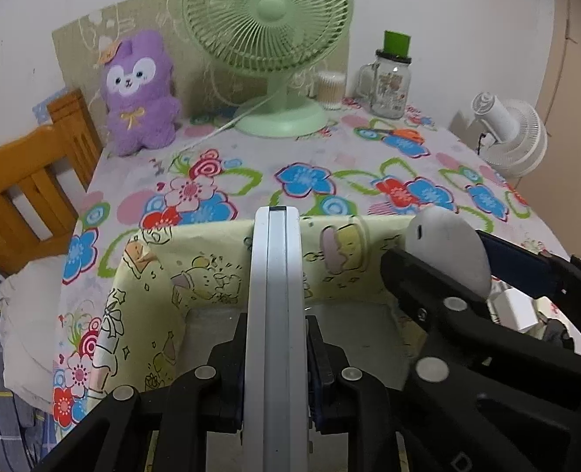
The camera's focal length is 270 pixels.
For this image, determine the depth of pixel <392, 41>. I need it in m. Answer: 0.379 m
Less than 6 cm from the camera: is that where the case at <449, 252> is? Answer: No
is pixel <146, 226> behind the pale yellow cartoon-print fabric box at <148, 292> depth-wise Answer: Yes
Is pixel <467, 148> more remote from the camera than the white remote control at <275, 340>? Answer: Yes
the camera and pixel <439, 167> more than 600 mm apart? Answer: No
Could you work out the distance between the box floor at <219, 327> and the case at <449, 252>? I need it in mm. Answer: 168 mm
